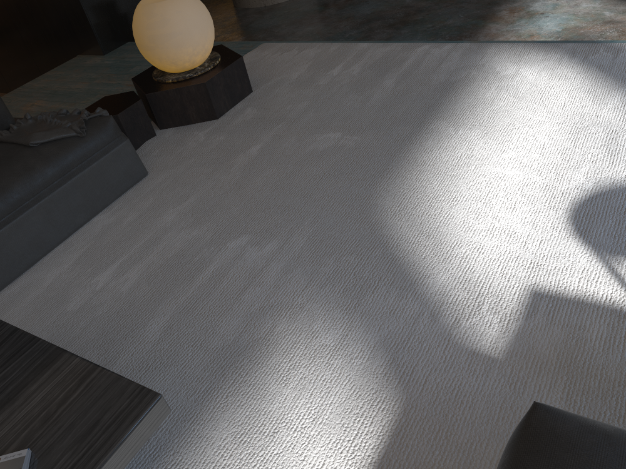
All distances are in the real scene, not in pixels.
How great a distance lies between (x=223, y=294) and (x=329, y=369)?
554 mm

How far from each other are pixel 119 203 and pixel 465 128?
168 centimetres

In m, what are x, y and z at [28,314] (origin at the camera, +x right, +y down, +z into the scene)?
(-1.10, 0.31, 2.15)

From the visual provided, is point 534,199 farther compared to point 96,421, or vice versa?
point 534,199

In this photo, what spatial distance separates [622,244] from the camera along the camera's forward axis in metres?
1.80

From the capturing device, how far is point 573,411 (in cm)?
139

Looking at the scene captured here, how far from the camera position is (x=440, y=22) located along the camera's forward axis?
5.04 m

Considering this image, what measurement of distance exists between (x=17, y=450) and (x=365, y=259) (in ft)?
3.93

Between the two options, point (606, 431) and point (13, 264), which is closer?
point (606, 431)

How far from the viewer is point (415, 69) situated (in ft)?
10.6

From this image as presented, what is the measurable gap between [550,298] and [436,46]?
2.19 metres

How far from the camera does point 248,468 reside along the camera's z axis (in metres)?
1.45

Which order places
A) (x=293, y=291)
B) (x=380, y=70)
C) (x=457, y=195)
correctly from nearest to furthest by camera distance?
(x=293, y=291), (x=457, y=195), (x=380, y=70)

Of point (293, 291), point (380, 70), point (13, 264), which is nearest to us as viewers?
point (293, 291)

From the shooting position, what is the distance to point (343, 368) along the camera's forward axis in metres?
1.63

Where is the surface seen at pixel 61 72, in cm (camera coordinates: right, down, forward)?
(-212, -137, 467)

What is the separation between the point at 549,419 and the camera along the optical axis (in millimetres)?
1005

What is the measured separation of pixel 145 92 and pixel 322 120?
1049 millimetres

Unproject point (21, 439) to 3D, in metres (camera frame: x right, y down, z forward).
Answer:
(-0.67, 0.47, 1.28)

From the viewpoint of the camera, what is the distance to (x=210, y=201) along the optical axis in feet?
8.31

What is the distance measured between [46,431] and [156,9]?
2.41m

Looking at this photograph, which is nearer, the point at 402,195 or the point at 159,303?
the point at 159,303

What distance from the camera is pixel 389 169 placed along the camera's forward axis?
243 cm
